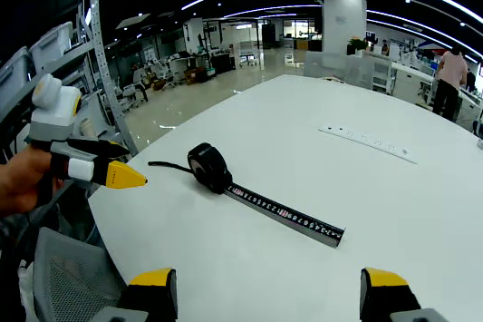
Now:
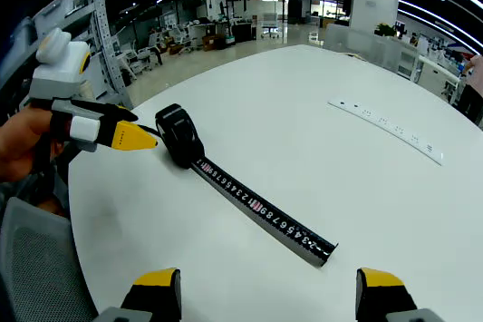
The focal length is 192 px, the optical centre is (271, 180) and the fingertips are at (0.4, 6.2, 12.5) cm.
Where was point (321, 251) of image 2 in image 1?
[335, 235]
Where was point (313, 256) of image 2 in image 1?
[330, 239]
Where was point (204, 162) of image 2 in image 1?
[234, 188]
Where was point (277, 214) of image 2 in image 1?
[300, 216]
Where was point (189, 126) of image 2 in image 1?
[221, 161]
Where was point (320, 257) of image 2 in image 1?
[335, 238]
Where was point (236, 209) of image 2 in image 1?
[268, 218]
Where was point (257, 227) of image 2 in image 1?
[287, 228]
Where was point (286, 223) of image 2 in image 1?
[308, 221]
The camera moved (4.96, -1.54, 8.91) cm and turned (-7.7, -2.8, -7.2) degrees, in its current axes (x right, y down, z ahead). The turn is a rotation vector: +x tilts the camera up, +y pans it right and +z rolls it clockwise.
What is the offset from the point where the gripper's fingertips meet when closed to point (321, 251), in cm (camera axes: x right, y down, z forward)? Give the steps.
Same point in image 1: (335, 235)
Lens distortion: small
Without the rotation = (335, 235) rotated by (7.7, 2.8, 7.2) degrees = (338, 217)
Shift in y = 217 − 251 = -34 px
Pixels from centre = 217 − 180 = 37 px
Depth = (focal length × move down − pixels from centre × move ahead) ÷ shift = (192 × (-1.54) − 37 × 8.91) ÷ (-34) = (-295.68 − 329.67) ÷ (-34) = -625.35 ÷ (-34) = 18.4 cm
Right of the camera ≈ 5.2 cm
Down from the camera ≈ 7.4 cm
Offset = (right, down, depth) − fingertips = (5.2, 7.4, 18.4) − (0.4, 6.2, 12.5) = (4.8, 1.2, 5.9) cm
Would closing now pinch that exact spot? no
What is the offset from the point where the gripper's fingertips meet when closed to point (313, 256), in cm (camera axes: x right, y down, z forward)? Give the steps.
Same point in image 1: (330, 239)
Lens distortion: small
Without the rotation = (330, 239) rotated by (7.7, 2.8, 7.2) degrees = (332, 220)
Shift in y = 220 − 256 = -36 px
Pixels from centre = 220 − 180 = 40 px
Depth = (focal length × move down − pixels from centre × move ahead) ÷ shift = (192 × (-1.54) − 40 × 8.91) ÷ (-36) = (-295.68 − 356.4) ÷ (-36) = -652.08 ÷ (-36) = 18.1 cm
Right of the camera ≈ 4.2 cm
Down from the camera ≈ 7.7 cm
Offset = (right, down, depth) − fingertips = (4.2, 7.7, 18.1) − (0.4, 6.2, 12.5) = (3.8, 1.5, 5.6) cm
Would closing now pinch that exact spot? no
